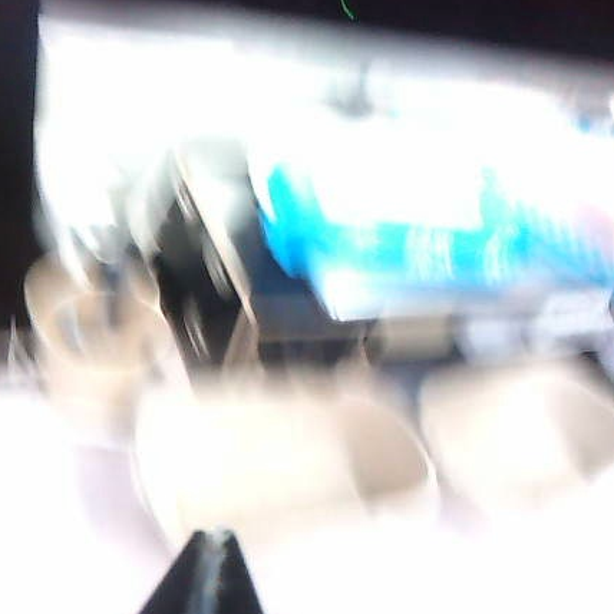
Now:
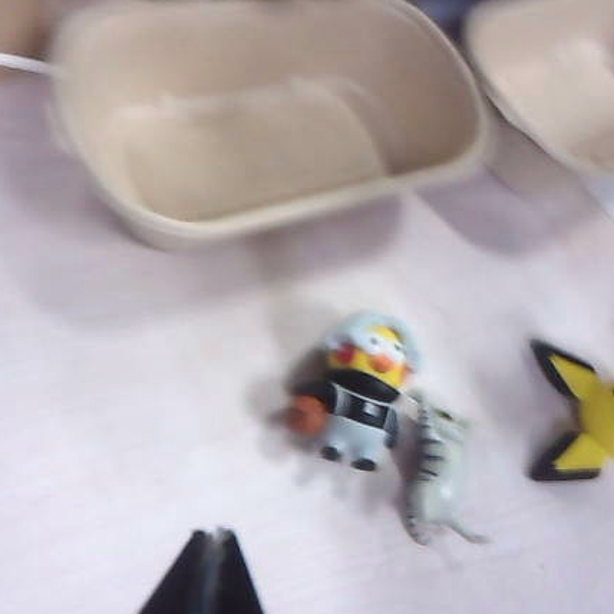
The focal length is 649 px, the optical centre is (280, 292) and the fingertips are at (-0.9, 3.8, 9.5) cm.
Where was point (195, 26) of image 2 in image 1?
[229, 415]
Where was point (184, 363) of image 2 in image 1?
out of view
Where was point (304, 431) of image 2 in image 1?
out of view
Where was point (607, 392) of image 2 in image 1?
out of view
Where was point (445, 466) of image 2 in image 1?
out of view
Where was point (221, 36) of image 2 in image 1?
[246, 420]
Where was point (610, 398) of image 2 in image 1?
out of view
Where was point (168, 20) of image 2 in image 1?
[210, 412]
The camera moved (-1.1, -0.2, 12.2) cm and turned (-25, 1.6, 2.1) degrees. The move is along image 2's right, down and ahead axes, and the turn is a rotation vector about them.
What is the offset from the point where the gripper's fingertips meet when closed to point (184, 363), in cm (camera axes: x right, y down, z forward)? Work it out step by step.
In image 1: out of view, so can't triangulate
Estimated depth ≈ 26.1 cm
Right of the camera = (x − centre x) × depth ÷ focal length = (184 − 280) × 26.1 ÷ 649 = -3.9 cm
Down from the camera = (y − centre y) × depth ÷ focal length = (363 − 292) × 26.1 ÷ 649 = 2.9 cm
Offset = (right, down, depth) − fingertips = (-3.9, 2.9, 26.1) − (-0.9, 3.8, 9.5) = (-3.0, -0.9, 16.6) cm
Between the fingers? no
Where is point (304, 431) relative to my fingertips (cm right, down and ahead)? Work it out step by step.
In image 1: out of view, so can't triangulate
Estimated depth ≈ 24.8 cm
Right of the camera = (x − centre x) × depth ÷ focal length = (304 − 280) × 24.8 ÷ 649 = 0.9 cm
Down from the camera = (y − centre y) × depth ÷ focal length = (431 − 292) × 24.8 ÷ 649 = 5.3 cm
Offset = (right, down, depth) − fingertips = (0.9, 5.3, 24.8) − (-0.9, 3.8, 9.5) = (1.8, 1.5, 15.3) cm
Between the fingers? no
